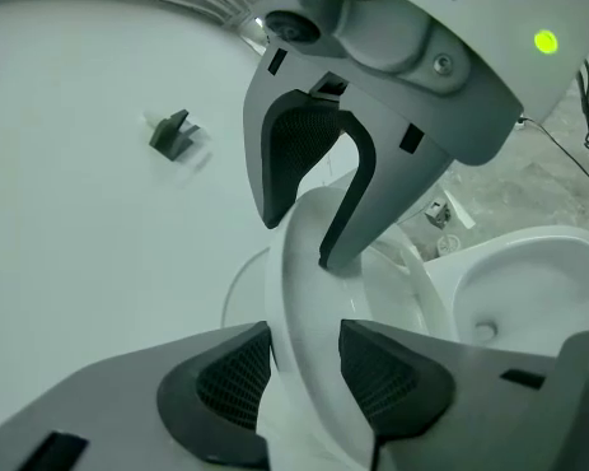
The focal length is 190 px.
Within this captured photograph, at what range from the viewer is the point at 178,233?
0.475m

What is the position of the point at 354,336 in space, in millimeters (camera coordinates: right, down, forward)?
(23, 39, 68)

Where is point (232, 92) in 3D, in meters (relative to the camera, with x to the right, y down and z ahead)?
(-0.461, -1.018, 1.150)

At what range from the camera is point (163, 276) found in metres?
0.396

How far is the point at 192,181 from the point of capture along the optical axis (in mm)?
589

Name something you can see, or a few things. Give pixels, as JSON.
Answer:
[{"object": "lid", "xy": [309, 284]}, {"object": "bowl", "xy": [534, 284]}]

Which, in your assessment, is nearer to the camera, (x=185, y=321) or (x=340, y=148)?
(x=185, y=321)

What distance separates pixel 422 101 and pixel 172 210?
1.917ft

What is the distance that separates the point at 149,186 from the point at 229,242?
28.7 centimetres

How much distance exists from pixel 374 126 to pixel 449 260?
469mm

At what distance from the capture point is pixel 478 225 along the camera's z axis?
639mm

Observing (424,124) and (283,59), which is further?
(283,59)

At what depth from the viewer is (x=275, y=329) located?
0.078m

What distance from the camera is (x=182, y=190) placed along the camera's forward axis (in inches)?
21.40

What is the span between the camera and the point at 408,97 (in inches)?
2.18

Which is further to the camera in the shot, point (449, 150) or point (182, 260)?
point (182, 260)

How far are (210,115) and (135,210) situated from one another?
27.46 inches

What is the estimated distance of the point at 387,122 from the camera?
69 millimetres
